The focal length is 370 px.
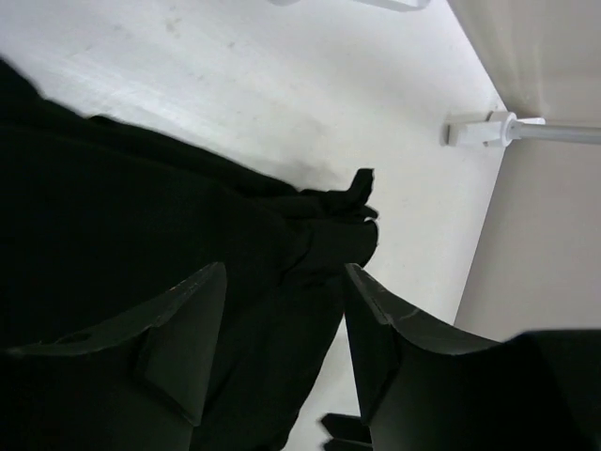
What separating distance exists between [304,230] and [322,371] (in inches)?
8.64

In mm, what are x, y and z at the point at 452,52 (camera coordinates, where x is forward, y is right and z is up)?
(473, 194, 232)

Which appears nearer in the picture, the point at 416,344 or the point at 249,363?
the point at 416,344

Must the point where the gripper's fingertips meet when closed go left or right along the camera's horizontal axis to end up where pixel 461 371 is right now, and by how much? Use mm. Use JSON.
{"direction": "right", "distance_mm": 26}

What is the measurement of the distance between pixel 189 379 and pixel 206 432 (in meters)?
0.19

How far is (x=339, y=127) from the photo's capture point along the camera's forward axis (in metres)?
0.35

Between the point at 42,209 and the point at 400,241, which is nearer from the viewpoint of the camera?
the point at 42,209

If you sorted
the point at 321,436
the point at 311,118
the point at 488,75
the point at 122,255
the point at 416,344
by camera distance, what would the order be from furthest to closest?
the point at 488,75, the point at 321,436, the point at 311,118, the point at 122,255, the point at 416,344

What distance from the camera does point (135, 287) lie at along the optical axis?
206 millimetres

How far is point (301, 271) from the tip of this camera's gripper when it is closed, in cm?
13.1

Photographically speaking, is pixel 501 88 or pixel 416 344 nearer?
pixel 416 344

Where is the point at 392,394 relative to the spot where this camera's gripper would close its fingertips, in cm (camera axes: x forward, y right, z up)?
(-7.4, 2.4, -1.8)

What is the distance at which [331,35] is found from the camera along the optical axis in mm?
315

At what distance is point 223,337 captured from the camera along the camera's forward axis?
0.824ft

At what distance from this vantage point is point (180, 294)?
10.6 cm

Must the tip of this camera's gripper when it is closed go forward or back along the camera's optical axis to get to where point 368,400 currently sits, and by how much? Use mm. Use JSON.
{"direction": "back", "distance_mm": 49}

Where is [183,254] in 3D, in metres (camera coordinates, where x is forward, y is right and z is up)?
(0.215, -0.070, -0.014)

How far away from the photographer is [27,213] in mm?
163

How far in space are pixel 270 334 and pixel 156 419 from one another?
0.21 metres

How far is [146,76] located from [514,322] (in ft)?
2.42

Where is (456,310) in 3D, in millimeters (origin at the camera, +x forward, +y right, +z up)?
(708, 298, -154)

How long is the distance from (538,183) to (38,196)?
0.80 metres

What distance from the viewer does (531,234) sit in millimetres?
699

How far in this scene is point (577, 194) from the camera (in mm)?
664

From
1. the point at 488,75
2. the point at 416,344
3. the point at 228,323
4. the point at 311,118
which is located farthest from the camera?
the point at 488,75

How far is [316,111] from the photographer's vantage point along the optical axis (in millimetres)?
322

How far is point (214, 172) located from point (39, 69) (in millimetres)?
104
